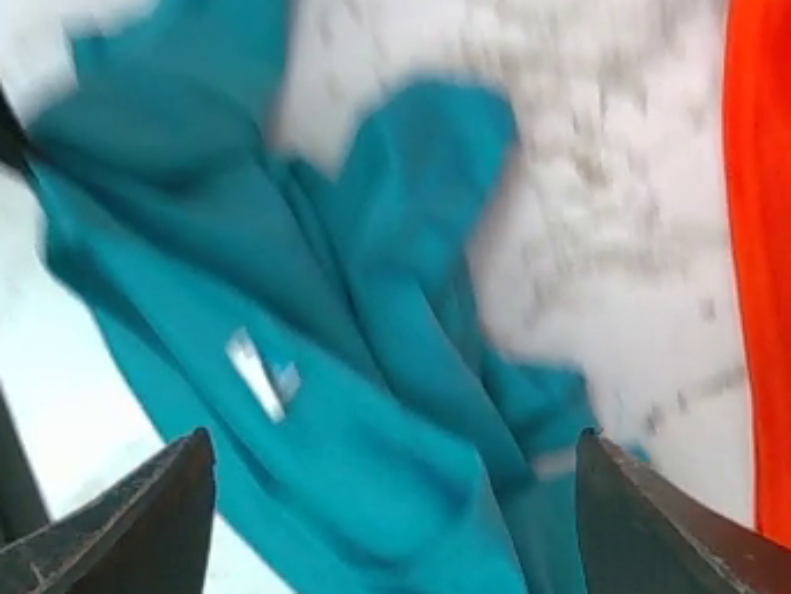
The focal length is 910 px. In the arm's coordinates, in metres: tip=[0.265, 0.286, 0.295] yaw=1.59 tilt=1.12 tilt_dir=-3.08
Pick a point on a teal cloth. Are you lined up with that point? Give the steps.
Teal cloth: at (396, 500)
Where the gripper would land if lowered straight down: (445, 519)
Gap right in the image ≈ -0.018 m
Gap up in the image ≈ 0.007 m
Image right, in the arm's axes = (cos(yaw), sin(yaw)) = (cos(1.59), sin(1.59)) = (-0.019, 1.000)
Image up, in the arm's axes = (-sin(yaw), cos(yaw)) = (-1.000, -0.019)
Move = gap right · image right + gap up · image up = -0.018 · (-0.019, 1.000) + 0.007 · (-1.000, -0.019) = (-0.007, -0.018) m
Target = tip + move = (0.265, 0.286) + (-0.007, -0.018) = (0.258, 0.268) m
Distance to move = √((-0.007)² + (-0.018)²) = 0.019 m
Lined up (within 0.02 m)? 0.019 < 0.02, so yes
